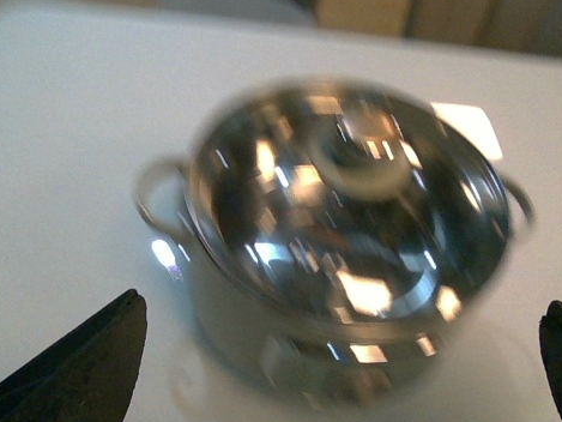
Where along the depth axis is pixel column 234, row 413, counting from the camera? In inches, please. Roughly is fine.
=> 15 in from the camera.
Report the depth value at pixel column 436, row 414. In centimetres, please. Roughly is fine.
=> Looks like 38 cm.
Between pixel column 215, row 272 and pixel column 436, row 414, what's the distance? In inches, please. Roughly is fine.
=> My estimate is 9 in.
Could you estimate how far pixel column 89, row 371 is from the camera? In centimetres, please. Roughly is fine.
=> Roughly 8 cm.
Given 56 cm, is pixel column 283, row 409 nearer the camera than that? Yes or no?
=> yes
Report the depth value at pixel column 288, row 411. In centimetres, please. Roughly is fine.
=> It's roughly 37 cm from the lens.
